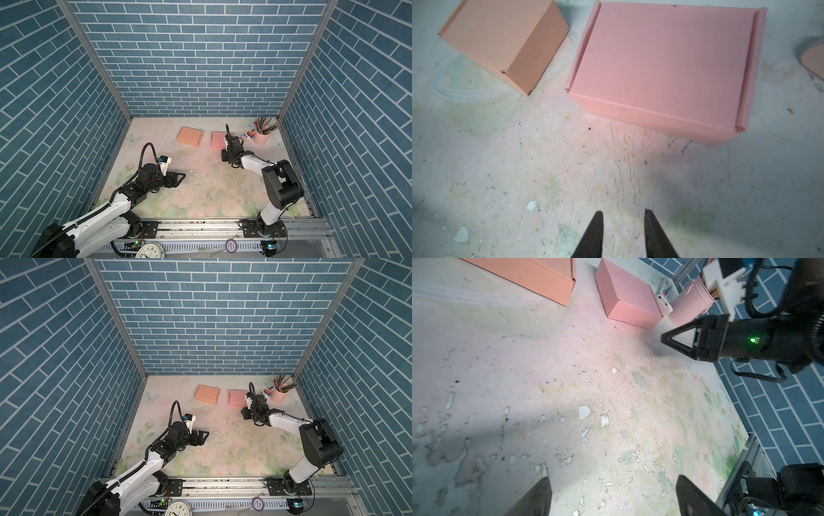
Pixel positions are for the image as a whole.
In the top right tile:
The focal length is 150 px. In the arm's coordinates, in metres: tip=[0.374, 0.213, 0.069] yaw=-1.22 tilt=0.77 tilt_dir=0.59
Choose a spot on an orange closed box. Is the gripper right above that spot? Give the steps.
Orange closed box: at (505, 42)
Where the gripper would land: (632, 204)
Offset right in the picture ~ -0.143 m
Offset up in the picture ~ 0.172 m
Picture right, in the arm's axes = (cos(yaw), sin(yaw)) = (cos(-1.22), sin(-1.22)) = (0.344, -0.939)
Picture up, in the arm's axes = (-sin(yaw), cos(yaw)) = (0.939, 0.344)
Move = offset right * picture right + offset up * picture up = -0.143 * (0.344, -0.939) + 0.172 * (0.939, 0.344) = (0.112, 0.193) m
New position = tip + move = (0.374, 0.213) + (0.112, 0.193) = (0.486, 0.406) m
Distance to move = sqrt(0.112**2 + 0.193**2) = 0.223 m
Lined up (within 0.02 m)? 0.223 >= 0.02, so no
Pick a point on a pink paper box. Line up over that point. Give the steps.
Pink paper box: at (663, 64)
Where the gripper would land: (632, 204)
Offset right in the picture ~ 0.037 m
Offset up in the picture ~ 0.113 m
Picture right, in the arm's axes = (cos(yaw), sin(yaw)) = (cos(-1.22), sin(-1.22)) = (0.344, -0.939)
Picture up, in the arm's axes = (-sin(yaw), cos(yaw)) = (0.939, 0.344)
Move = offset right * picture right + offset up * picture up = 0.037 * (0.344, -0.939) + 0.113 * (0.939, 0.344) = (0.119, 0.004) m
New position = tip + move = (0.374, 0.213) + (0.119, 0.004) = (0.493, 0.217) m
Distance to move = sqrt(0.119**2 + 0.004**2) = 0.119 m
Already lined up (within 0.02 m)? 0.119 >= 0.02, so no
